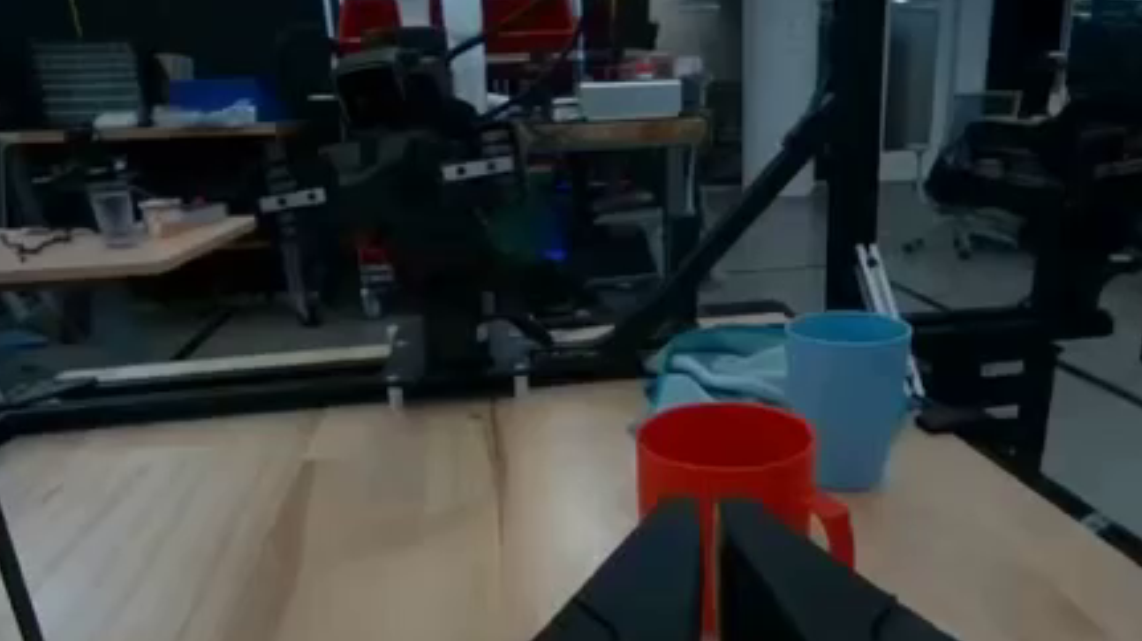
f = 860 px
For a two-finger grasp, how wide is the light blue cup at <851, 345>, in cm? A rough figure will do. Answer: 7 cm
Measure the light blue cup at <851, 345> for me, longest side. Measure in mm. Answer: 118 mm
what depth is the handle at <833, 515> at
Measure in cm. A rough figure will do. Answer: 36 cm
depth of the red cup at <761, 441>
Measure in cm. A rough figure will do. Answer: 45 cm
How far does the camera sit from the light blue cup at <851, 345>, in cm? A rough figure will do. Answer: 51 cm
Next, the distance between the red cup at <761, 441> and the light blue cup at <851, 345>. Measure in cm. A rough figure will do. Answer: 10 cm
